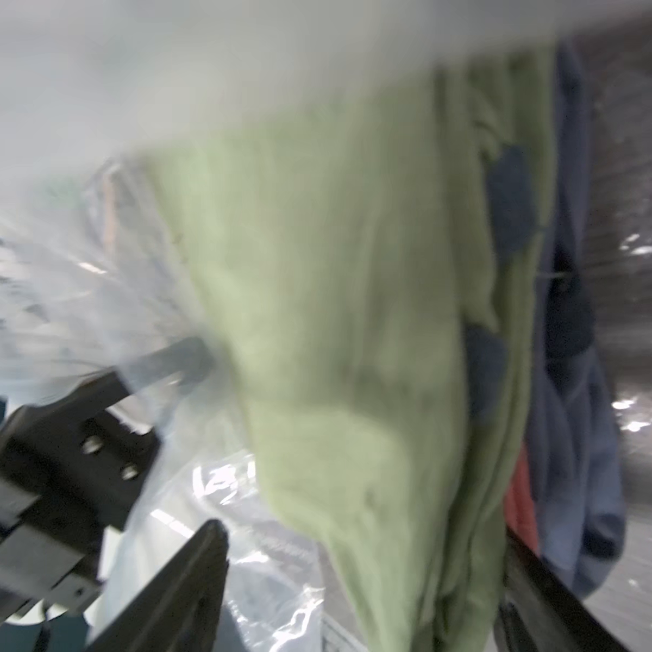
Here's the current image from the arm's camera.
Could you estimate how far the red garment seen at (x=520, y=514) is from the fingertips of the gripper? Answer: About 38 millimeters
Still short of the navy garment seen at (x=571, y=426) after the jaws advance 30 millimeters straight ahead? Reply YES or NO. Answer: NO
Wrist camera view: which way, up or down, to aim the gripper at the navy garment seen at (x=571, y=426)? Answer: Up
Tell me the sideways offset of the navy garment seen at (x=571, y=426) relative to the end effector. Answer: 55 millimeters to the right
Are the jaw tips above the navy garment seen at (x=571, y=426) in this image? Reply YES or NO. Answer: NO
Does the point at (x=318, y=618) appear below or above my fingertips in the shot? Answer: Below
